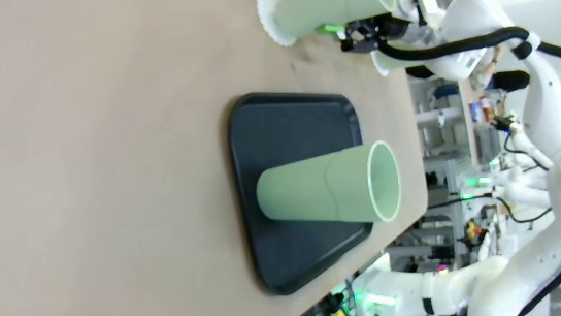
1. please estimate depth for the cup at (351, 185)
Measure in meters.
Maybe 0.368 meters.
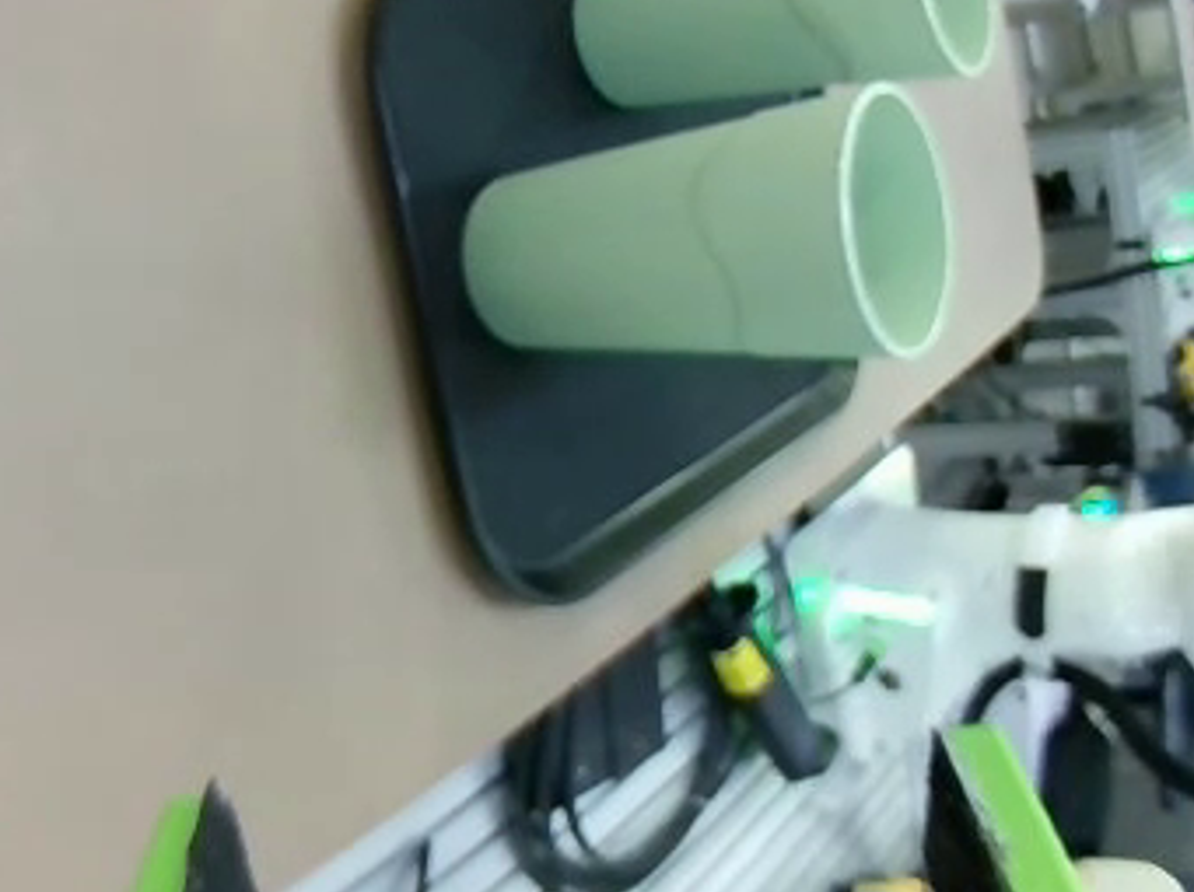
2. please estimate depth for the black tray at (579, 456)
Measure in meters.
Maybe 0.513 meters.
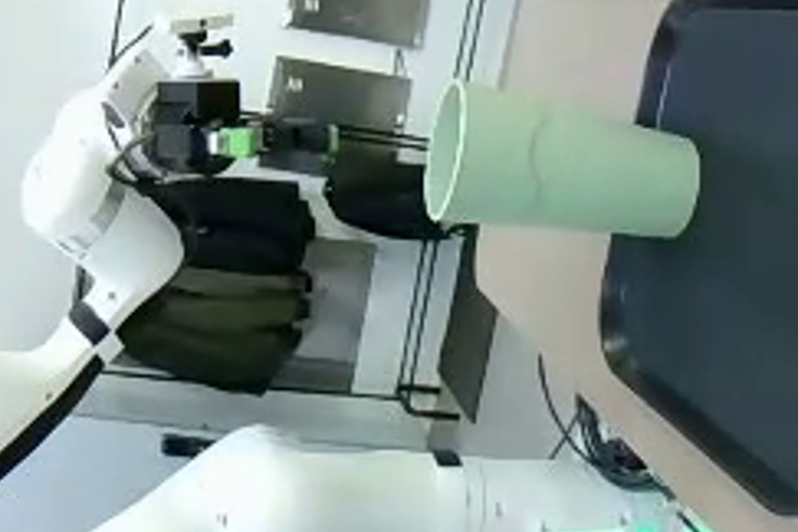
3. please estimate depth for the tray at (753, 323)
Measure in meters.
Maybe 0.647 meters.
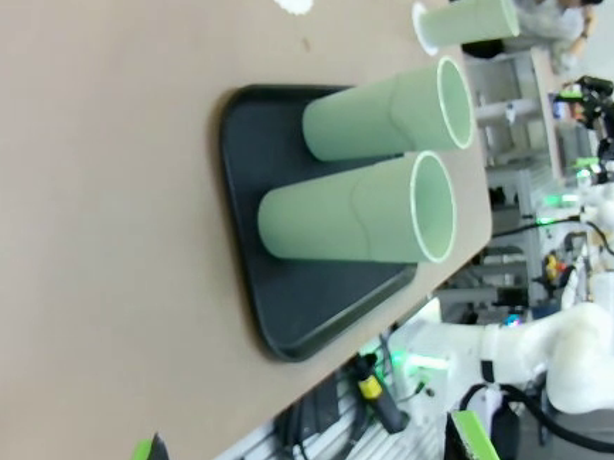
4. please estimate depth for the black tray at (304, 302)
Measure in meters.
Maybe 0.513 meters.
